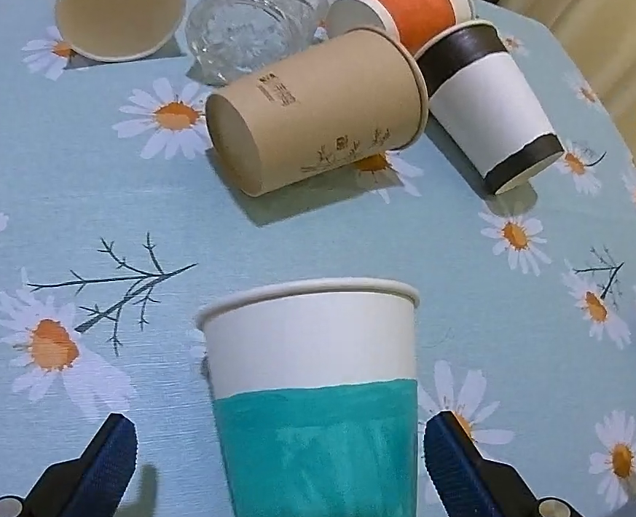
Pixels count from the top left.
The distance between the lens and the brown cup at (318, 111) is 18 centimetres.
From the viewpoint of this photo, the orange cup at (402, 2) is 25 centimetres away.
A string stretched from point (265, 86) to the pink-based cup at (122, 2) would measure 12 centimetres.
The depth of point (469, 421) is 19 centimetres.
